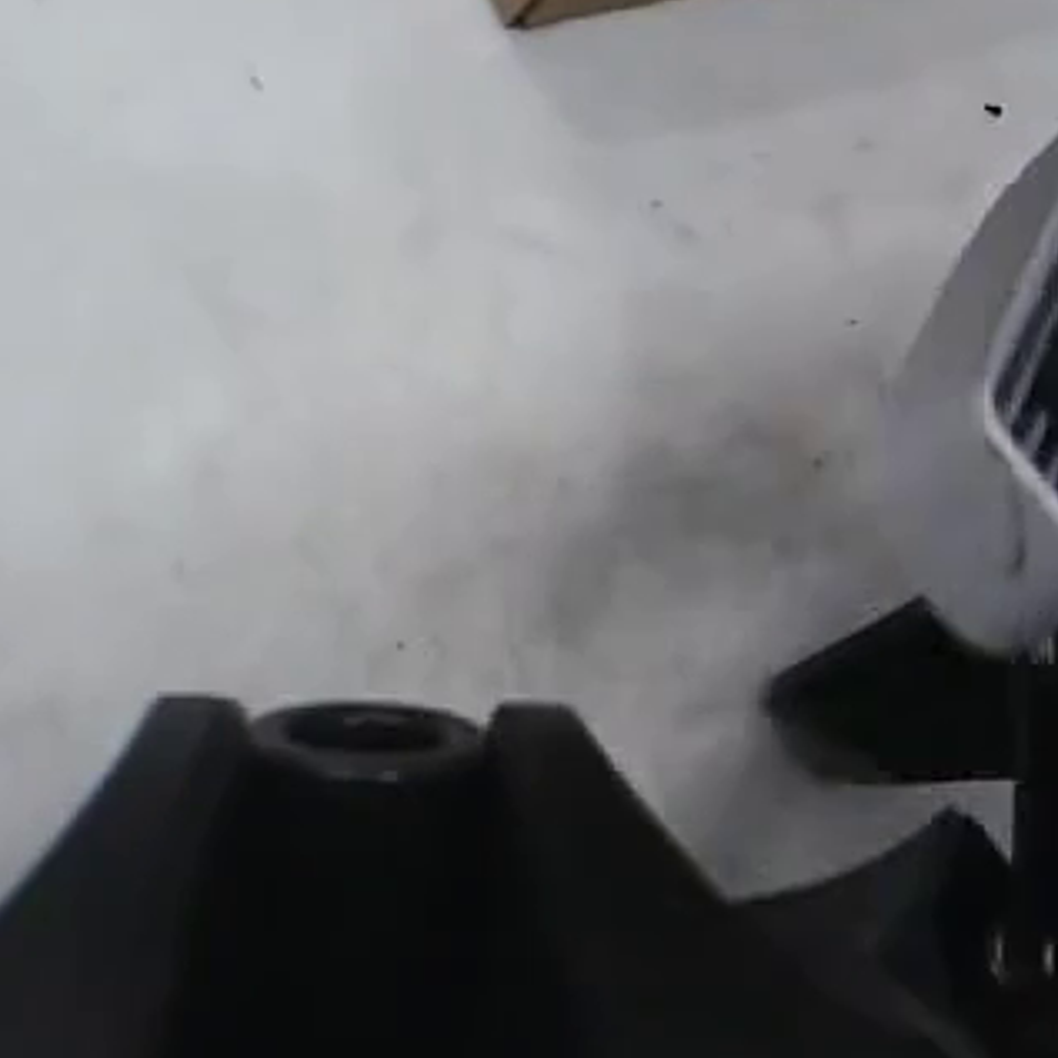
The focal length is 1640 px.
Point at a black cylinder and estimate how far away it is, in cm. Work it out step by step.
Position in the image: (362, 849)
Opposite edges: (240, 975), (481, 982)
Span in the image = √((481 − 240)² + (982 − 975)²) = 241 px
Physical span ≈ 1.5 cm
Depth = focal length × physical span / span in the image = 1640 × 1.5 / 241 = 10.2 cm
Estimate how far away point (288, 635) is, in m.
0.269
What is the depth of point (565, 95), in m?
0.329
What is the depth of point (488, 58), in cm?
32.5
